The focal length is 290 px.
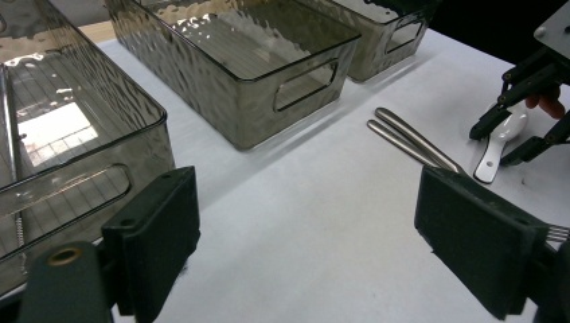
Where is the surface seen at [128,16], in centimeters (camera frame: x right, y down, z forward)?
(-16.5, -15.3, 30.5)

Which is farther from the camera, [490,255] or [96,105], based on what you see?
[96,105]

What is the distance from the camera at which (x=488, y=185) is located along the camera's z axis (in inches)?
10.90

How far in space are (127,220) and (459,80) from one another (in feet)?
1.512

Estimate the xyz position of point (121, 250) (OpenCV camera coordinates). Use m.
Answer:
(-0.035, 0.019, 0.062)

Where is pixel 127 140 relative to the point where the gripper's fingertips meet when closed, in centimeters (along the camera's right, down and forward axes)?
(-9.8, -1.9, 4.9)

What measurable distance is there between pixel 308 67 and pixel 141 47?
0.195 meters

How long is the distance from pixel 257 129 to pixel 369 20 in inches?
7.16

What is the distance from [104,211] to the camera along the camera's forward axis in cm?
18.3

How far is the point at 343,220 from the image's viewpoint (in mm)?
233

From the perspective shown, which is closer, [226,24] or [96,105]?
[96,105]

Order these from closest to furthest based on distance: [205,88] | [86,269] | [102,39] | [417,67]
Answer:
[86,269], [205,88], [102,39], [417,67]

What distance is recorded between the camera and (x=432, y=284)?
0.205 metres

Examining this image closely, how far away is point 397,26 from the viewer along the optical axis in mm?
337

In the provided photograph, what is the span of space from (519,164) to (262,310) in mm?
300

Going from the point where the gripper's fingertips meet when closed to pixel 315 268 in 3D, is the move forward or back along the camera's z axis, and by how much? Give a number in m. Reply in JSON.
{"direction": "forward", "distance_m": 0.091}

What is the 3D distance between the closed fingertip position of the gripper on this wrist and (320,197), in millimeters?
135

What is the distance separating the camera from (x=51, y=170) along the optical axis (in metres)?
0.142

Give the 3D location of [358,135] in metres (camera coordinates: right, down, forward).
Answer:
(0.076, -0.027, 0.303)

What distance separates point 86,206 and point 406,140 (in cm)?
29.2

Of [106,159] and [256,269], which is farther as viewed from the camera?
[256,269]

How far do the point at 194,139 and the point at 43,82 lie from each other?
0.174 metres

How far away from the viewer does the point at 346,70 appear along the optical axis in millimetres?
306

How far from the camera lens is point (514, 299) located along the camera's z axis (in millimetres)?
66

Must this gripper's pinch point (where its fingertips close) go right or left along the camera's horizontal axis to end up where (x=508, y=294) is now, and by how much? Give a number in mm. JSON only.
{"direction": "right", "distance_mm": 41}

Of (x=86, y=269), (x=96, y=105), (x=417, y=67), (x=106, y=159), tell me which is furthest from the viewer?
(x=417, y=67)

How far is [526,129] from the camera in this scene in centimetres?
34.7
